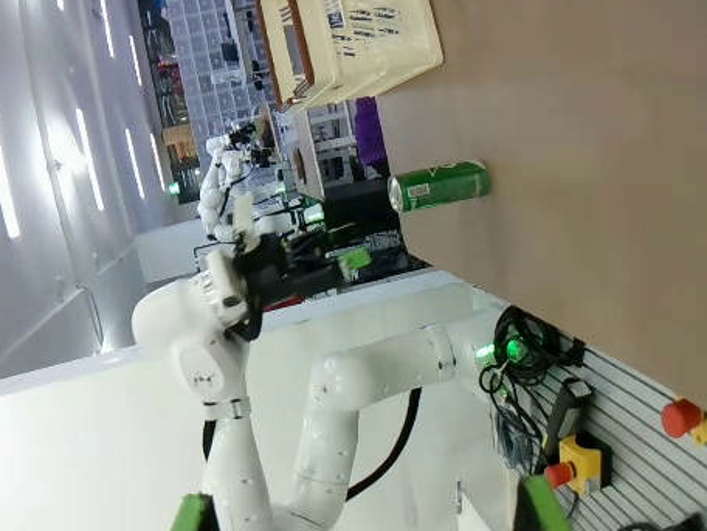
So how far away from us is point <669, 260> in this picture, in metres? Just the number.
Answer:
0.440
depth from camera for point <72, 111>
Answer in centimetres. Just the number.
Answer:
448.0
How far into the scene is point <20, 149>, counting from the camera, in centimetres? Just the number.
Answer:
323.3
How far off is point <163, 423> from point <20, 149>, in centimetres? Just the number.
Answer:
242.2
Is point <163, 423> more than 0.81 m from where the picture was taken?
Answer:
yep
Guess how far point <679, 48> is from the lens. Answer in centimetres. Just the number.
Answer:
36.4
